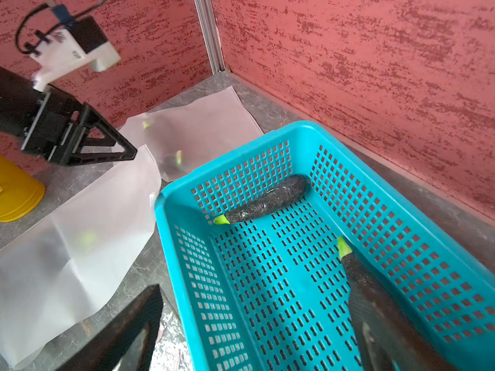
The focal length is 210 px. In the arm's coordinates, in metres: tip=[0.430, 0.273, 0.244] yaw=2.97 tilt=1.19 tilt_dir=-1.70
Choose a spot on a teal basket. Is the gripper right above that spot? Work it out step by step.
Teal basket: pixel (261, 289)
Spot straight below the gripper: (274, 349)
Gap right in the picture ≈ -0.015 m
Gap up in the picture ≈ 0.063 m
Picture right, in the arm's axes = (cos(yaw), sin(yaw)) = (cos(2.97), sin(2.97)) = (-0.985, 0.171)
Picture up, in the arm's axes = (-sin(yaw), cos(yaw)) = (-0.171, -0.985)
Move = gap right · picture right + gap up · picture up = -0.015 · (-0.985, 0.171) + 0.063 · (-0.171, -0.985) = (0.004, -0.065) m
New position = tip + move = (0.430, 0.273) + (0.004, -0.065) = (0.434, 0.208) m
Length of the move = √(0.004² + (-0.065)²) = 0.065 m
Lined up (within 0.02 m)? 0.065 ≥ 0.02, so no
